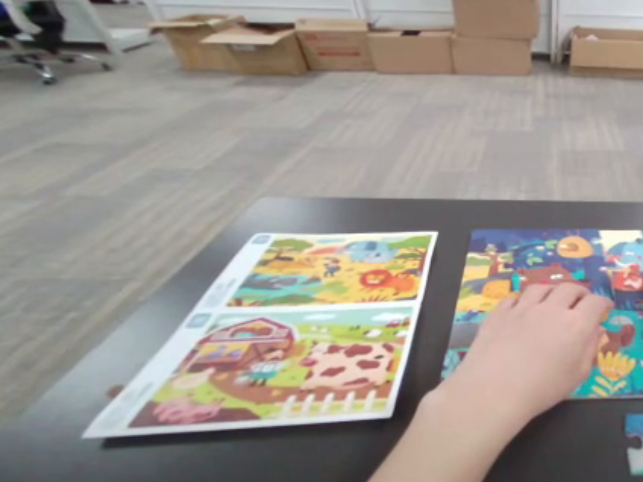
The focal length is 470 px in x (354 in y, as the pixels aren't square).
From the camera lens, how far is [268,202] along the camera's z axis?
1775 mm

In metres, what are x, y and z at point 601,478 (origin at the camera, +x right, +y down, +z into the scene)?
(0.152, 0.189, 0.254)

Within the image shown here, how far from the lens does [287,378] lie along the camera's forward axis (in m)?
0.391

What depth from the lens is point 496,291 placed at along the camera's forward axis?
406 millimetres

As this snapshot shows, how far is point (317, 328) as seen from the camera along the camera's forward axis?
1.409 ft

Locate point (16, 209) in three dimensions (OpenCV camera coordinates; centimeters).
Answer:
(-85.4, -15.1, 210.1)

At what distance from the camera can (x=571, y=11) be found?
2.237 metres

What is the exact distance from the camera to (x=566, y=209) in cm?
134.7

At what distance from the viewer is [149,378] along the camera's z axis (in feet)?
1.429

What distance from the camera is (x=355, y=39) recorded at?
2706 millimetres

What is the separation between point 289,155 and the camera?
79.50 inches
